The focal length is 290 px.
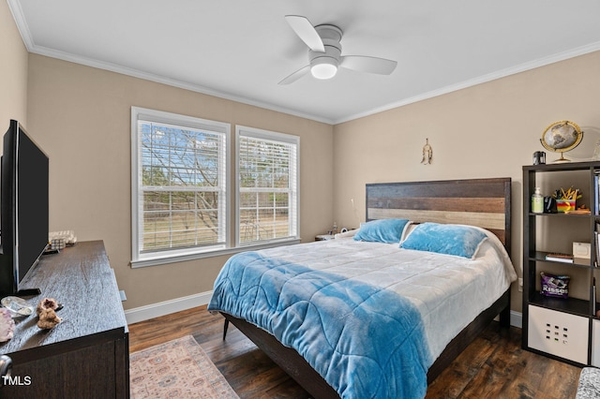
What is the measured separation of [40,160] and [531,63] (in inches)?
159

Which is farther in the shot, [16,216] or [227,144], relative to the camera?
[227,144]

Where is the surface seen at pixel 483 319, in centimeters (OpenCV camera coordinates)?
(149, 98, 232)

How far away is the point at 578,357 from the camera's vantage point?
2229 mm

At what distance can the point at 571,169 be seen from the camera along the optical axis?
8.06 ft

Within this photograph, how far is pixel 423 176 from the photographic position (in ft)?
12.1

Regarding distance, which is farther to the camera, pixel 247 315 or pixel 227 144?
pixel 227 144

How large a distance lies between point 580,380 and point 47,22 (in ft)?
12.8

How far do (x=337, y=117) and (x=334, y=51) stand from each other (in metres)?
2.50

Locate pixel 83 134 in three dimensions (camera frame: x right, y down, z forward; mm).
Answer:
(-2070, -624, 2740)

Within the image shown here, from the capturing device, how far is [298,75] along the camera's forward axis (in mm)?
2467

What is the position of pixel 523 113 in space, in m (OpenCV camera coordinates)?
(2.24, -0.86, 2.86)

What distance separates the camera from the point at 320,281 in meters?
1.87

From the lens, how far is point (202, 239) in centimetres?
352

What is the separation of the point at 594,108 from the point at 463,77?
1.14m

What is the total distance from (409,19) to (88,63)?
113 inches

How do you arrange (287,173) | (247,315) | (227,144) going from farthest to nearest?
(287,173), (227,144), (247,315)

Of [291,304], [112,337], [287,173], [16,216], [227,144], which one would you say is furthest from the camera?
[287,173]

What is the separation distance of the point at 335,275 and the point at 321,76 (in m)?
1.57

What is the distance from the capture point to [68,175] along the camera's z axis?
2674 mm

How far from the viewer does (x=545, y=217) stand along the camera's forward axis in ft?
8.87

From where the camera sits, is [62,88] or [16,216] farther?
[62,88]

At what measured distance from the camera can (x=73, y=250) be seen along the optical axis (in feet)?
7.22
